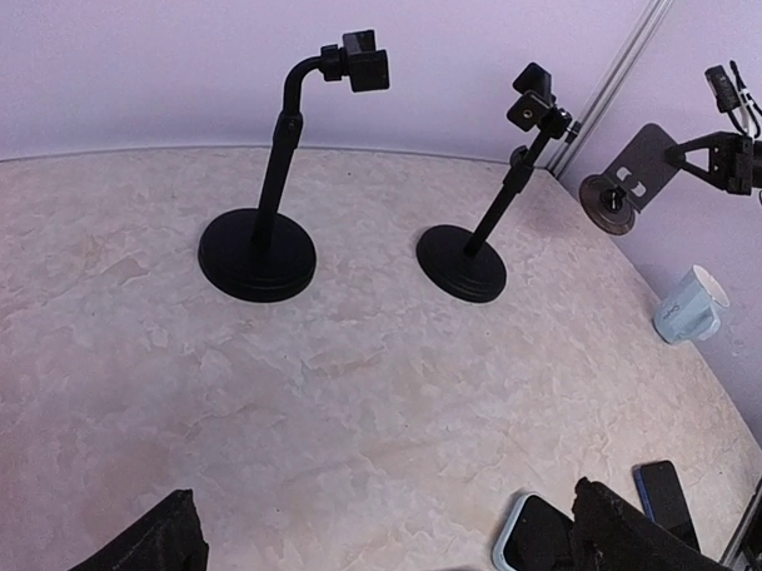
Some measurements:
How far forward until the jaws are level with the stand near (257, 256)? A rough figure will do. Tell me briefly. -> Close to 12 inches.
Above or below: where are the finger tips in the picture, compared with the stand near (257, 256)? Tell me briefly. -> The finger tips appear below the stand near (257, 256) in the picture.
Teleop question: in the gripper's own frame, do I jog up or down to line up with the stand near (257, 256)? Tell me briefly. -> It's down.
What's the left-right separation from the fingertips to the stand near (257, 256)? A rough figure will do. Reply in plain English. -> 4 inches to the left to line up with the stand near (257, 256).
